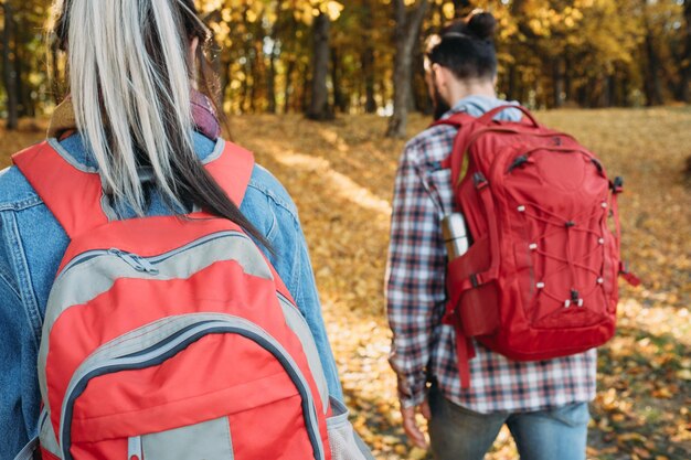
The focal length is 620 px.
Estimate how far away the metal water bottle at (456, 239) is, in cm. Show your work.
Opposite edges: (450, 213), (460, 256)
Actual size ≈ 14.2 cm
Size in pixels = sqrt((460 - 450)^2 + (256 - 213)^2) = 44 px
Distance = focal length * actual size / size in pixels = 620 * 14.2 / 44 = 200.1 cm
